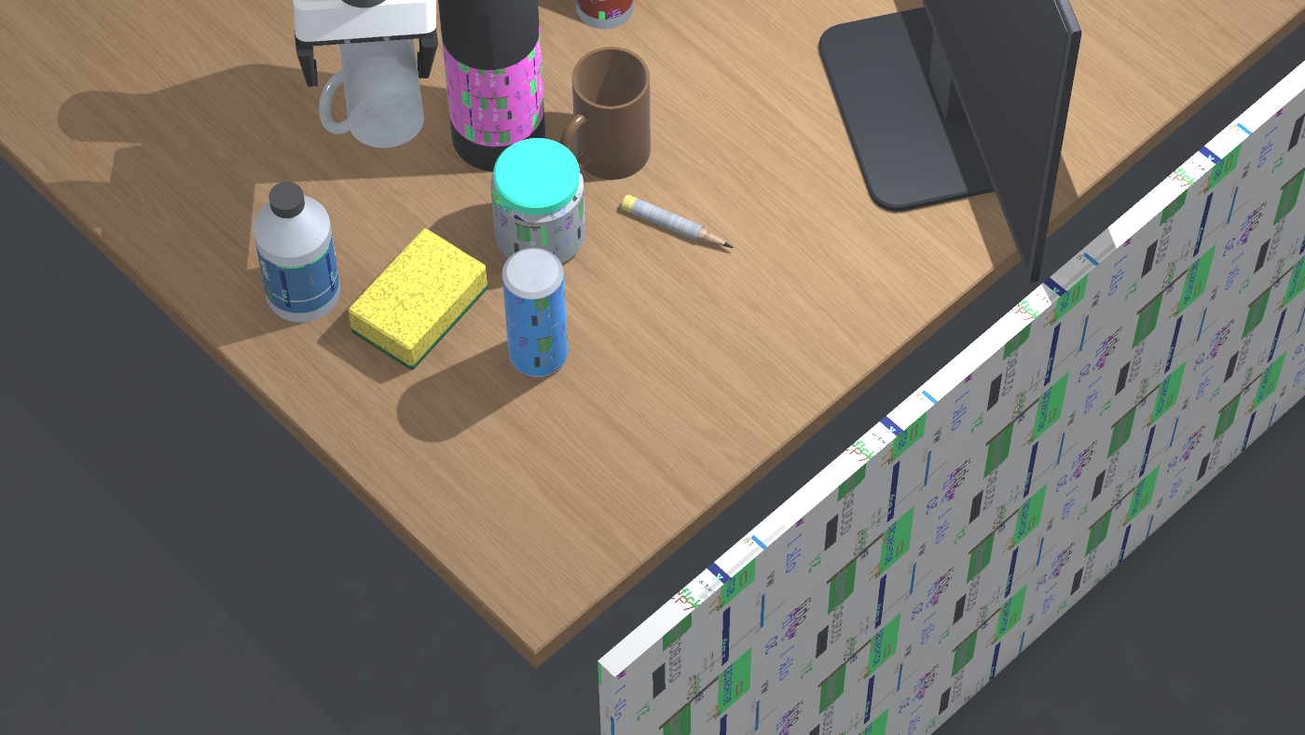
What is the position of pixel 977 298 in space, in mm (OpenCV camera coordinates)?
(368, -78, 3605)

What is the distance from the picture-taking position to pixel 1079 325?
2813mm

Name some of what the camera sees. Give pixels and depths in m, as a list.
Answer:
- bottle (296, 255): 2.788 m
- mug (377, 93): 2.736 m

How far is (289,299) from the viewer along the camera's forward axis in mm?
2846

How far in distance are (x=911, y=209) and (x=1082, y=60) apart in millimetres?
242

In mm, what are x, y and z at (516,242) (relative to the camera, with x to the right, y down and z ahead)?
(-122, -112, 2872)

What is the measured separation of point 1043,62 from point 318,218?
660mm

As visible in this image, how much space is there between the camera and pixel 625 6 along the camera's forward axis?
3.037 m

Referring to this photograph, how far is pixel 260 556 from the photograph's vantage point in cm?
343.4

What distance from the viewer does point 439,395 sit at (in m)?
2.834

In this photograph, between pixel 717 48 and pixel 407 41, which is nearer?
pixel 407 41

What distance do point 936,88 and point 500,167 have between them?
435 millimetres

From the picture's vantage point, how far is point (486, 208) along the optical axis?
294.2cm

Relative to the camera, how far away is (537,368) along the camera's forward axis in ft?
9.277

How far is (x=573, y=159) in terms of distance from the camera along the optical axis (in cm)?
284.8

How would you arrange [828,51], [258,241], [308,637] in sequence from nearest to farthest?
[258,241] → [828,51] → [308,637]

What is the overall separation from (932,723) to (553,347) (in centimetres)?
72.7

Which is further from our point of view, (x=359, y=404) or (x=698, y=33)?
(x=698, y=33)
